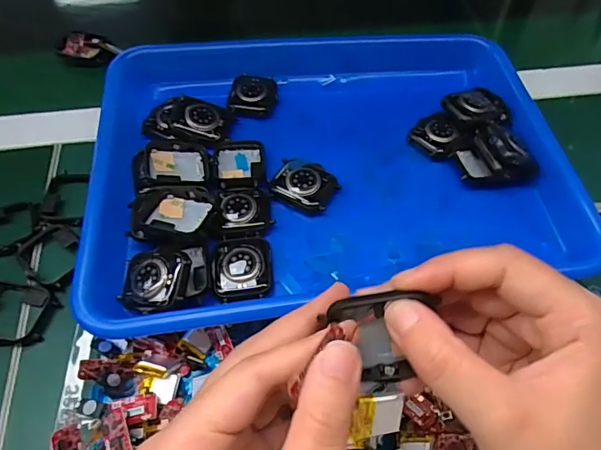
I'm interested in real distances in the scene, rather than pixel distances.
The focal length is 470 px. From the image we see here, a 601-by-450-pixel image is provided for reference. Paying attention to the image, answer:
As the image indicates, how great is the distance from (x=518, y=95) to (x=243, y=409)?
0.33 m

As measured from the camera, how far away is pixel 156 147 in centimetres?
33.1

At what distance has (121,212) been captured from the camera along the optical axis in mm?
316

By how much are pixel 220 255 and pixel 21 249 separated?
137 millimetres

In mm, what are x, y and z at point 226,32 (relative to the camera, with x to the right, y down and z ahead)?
(-183, -480, 1176)

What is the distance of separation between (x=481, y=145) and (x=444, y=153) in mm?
27

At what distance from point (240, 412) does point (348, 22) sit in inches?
88.44

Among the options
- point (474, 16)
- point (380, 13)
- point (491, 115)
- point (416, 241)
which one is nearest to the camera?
point (416, 241)

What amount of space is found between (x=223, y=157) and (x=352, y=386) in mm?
232

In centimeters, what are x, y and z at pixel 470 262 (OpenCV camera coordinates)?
(6.4, 1.4, 16.9)

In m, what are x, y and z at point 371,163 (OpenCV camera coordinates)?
(0.054, -0.046, 0.348)

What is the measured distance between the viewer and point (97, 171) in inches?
12.52

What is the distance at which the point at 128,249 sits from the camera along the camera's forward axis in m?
0.31

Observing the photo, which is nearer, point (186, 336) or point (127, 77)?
point (186, 336)

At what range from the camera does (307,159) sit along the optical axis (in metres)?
0.35

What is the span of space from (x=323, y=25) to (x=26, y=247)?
2104 mm

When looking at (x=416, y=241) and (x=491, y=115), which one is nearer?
(x=416, y=241)

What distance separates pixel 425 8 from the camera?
1.99 meters

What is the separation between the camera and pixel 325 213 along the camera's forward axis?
0.32 m

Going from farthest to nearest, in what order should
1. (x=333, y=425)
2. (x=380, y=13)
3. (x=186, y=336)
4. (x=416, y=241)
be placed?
(x=380, y=13) > (x=416, y=241) > (x=186, y=336) > (x=333, y=425)

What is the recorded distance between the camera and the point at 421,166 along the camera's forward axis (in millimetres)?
341

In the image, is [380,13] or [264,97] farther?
[380,13]

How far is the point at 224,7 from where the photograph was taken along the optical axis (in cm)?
117.3
